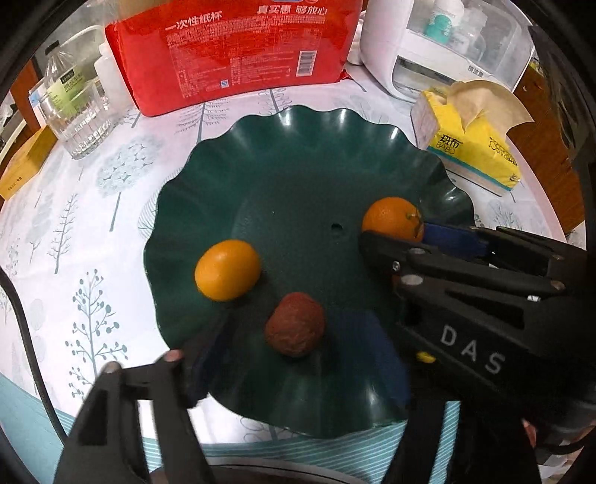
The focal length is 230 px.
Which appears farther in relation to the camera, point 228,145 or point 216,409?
point 228,145

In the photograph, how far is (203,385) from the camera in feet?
0.227

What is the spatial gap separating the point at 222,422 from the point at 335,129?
0.236 meters

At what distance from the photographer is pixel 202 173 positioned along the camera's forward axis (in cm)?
14.9

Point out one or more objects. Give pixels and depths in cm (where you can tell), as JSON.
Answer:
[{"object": "rough brown round fruit", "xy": [294, 324], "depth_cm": 10.1}, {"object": "tree-printed desk", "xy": [86, 209]}]

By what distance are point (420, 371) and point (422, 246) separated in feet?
0.175

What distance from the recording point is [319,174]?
17.0 centimetres

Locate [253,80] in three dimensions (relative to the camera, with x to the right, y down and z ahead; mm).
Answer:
(-52, -206, 215)

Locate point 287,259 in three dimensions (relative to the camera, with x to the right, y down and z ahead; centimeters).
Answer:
(-0.6, 0.4, 14.3)

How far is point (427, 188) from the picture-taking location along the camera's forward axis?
16.5 centimetres

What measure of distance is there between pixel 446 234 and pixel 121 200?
0.844 ft

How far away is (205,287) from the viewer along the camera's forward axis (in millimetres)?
111

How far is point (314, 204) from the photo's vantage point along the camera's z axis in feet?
0.521

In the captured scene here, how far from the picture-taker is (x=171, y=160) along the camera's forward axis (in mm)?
179

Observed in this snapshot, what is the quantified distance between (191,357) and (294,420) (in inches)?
2.40

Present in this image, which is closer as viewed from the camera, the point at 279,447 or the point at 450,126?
the point at 279,447

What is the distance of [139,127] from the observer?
0.202 meters

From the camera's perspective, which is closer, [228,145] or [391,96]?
[228,145]
